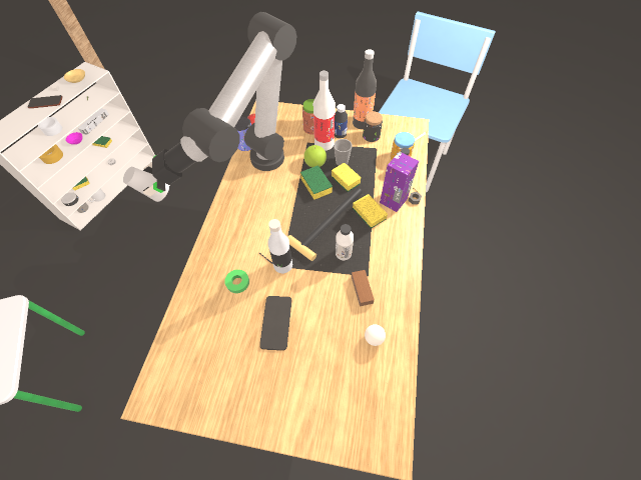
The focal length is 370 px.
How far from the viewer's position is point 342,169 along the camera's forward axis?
4.304 ft

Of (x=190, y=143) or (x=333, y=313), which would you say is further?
(x=333, y=313)

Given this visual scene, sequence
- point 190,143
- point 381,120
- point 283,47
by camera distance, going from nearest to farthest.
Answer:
point 190,143 → point 283,47 → point 381,120

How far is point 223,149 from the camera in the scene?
0.917 meters

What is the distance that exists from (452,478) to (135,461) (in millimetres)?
1387

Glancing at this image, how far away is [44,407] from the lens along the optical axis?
5.728 ft

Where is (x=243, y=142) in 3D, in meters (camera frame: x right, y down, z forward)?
(-0.287, -0.365, 1.373)

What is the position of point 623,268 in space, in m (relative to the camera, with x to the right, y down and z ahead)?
(1.729, 0.163, 2.094)

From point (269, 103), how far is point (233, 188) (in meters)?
0.327

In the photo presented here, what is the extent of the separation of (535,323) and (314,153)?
1.509 meters

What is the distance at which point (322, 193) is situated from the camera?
1278mm

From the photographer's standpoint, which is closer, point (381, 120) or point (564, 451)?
point (381, 120)

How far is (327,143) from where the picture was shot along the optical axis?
4.536 ft

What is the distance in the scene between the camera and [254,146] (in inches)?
50.73

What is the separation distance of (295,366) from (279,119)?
0.990 meters

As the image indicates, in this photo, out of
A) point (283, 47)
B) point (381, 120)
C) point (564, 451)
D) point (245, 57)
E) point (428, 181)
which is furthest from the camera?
point (428, 181)

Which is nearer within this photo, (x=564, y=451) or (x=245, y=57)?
(x=245, y=57)

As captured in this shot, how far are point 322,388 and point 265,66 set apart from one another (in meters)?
0.884

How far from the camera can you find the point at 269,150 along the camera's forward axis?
128.4 centimetres

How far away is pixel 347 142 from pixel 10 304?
1.535 meters

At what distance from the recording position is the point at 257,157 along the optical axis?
1.351 m

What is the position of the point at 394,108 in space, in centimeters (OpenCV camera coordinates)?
(43.0, -76.9, 214.3)

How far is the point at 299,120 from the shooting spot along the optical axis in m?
1.504
